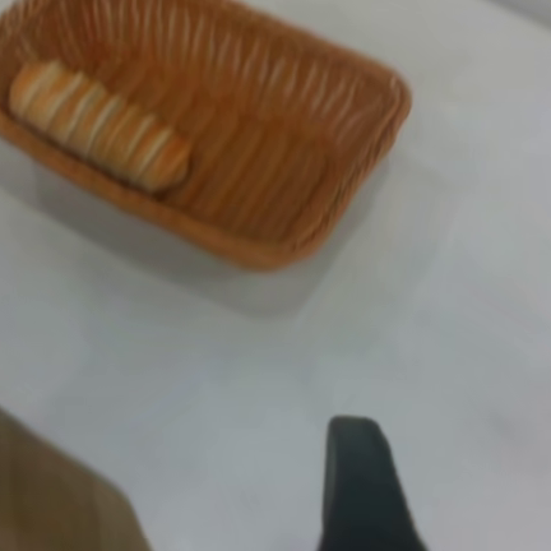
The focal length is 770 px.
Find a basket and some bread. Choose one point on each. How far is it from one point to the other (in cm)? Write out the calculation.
Basket: at (310, 120), depth: about 62.5 cm
Bread: at (100, 123), depth: about 57.1 cm
Difference in the image plane: about 16.3 cm
Depth difference = 62.5 - 57.1 = 5.4 cm
Distance = sqrt(difference in the image plane^2 + depth difference^2) = sqrt(16.3^2 + 5.4^2) = 17.2 cm
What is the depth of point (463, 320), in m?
0.576
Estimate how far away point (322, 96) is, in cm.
60.8
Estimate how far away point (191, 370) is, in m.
0.551
